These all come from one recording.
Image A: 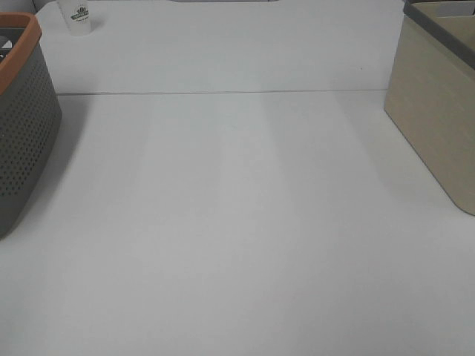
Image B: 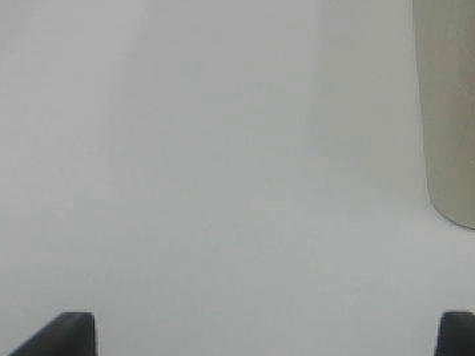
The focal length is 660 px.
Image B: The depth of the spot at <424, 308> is 41.6 centimetres.
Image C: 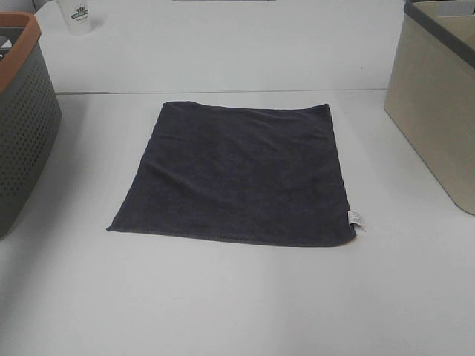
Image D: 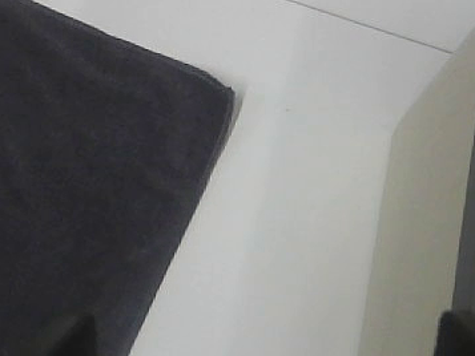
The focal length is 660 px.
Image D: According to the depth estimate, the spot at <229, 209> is 46.9 centimetres from the camera.
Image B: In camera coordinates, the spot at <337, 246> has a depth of 44.6 centimetres.
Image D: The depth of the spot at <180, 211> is 46.3 centimetres.
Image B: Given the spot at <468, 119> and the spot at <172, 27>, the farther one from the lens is the spot at <172, 27>.
